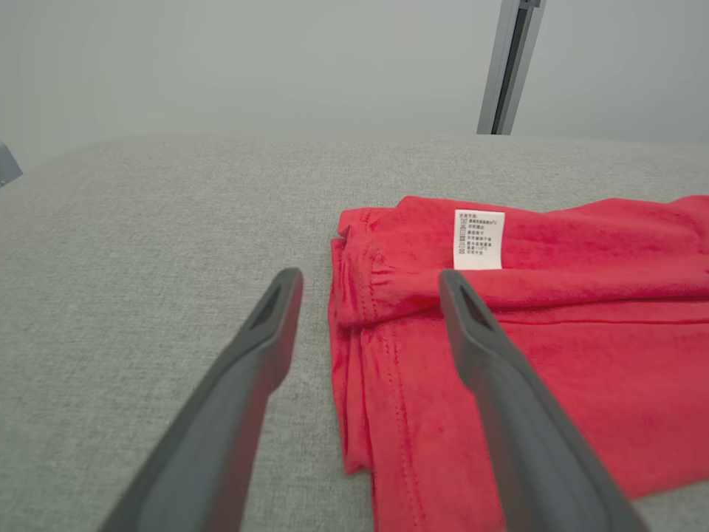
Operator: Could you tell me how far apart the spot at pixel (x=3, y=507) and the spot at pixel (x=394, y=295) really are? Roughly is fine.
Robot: about 168 millimetres
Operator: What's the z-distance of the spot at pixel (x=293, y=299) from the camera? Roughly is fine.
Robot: about 94 millimetres
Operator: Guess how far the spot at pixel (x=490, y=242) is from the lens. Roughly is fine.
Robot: about 184 millimetres
